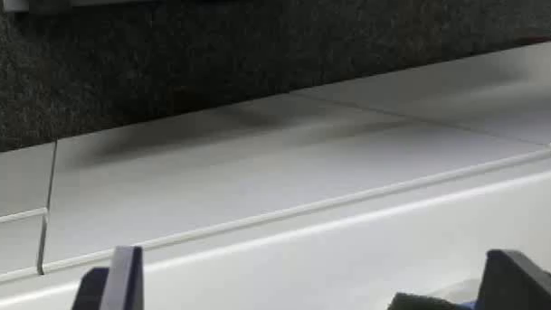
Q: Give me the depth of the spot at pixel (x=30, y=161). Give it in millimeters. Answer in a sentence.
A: The estimated depth of the spot at pixel (x=30, y=161) from the camera is 992 millimeters.
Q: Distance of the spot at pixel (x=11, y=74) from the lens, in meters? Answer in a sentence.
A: Relative to the camera, the spot at pixel (x=11, y=74) sits at a depth of 1.205 meters.
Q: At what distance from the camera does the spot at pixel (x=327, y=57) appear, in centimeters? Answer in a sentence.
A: Looking through the camera, the spot at pixel (x=327, y=57) is about 137.7 centimeters away.
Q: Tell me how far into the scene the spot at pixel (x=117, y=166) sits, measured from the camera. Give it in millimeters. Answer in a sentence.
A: The camera sees the spot at pixel (x=117, y=166) at a depth of 819 millimeters.
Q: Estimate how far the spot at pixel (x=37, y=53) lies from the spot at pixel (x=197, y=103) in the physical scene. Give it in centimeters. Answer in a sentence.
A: The estimated distance from the spot at pixel (x=37, y=53) to the spot at pixel (x=197, y=103) is 32.0 centimeters.
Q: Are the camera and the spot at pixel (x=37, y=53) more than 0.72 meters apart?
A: yes
